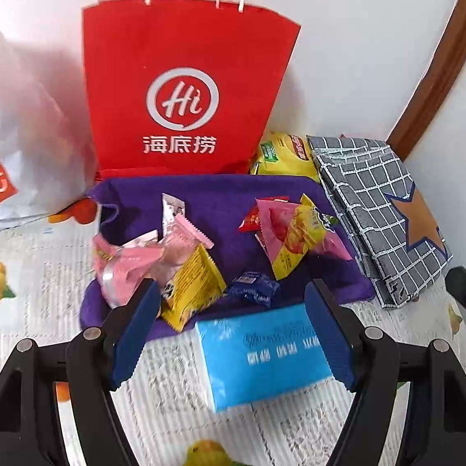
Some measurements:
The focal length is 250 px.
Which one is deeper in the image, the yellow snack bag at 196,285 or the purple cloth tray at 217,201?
purple cloth tray

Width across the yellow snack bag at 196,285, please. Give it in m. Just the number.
0.046

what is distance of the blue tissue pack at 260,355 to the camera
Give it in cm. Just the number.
20.0

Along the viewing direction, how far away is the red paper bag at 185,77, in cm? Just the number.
24.1

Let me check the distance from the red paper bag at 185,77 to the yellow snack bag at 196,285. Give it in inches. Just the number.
8.6

